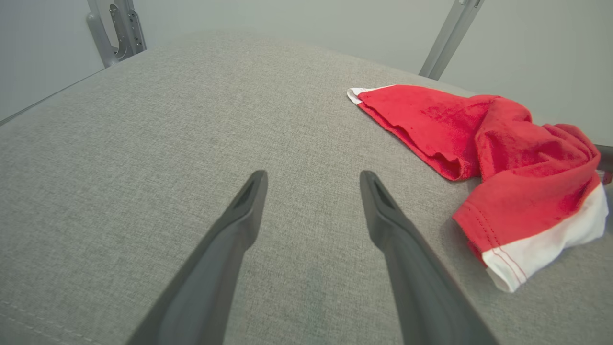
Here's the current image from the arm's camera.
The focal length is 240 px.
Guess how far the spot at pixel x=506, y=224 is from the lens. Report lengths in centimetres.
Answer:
15.9
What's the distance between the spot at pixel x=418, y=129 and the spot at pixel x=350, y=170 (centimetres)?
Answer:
10.8
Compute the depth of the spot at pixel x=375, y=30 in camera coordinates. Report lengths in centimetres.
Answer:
66.4
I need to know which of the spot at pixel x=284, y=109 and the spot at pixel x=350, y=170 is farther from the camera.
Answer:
spot at pixel x=284, y=109
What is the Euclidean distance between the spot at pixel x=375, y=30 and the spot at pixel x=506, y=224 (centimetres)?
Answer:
66.4
